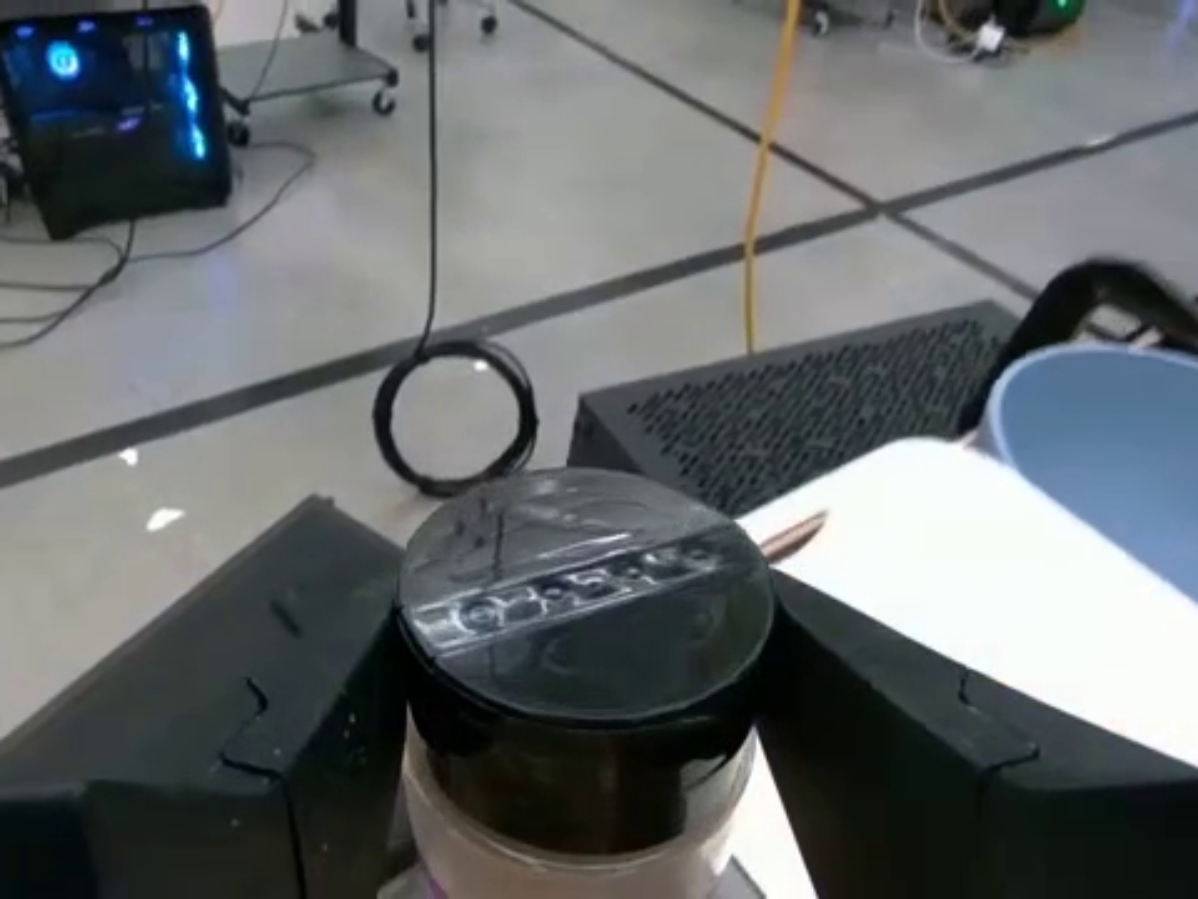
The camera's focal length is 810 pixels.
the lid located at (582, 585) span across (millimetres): 35
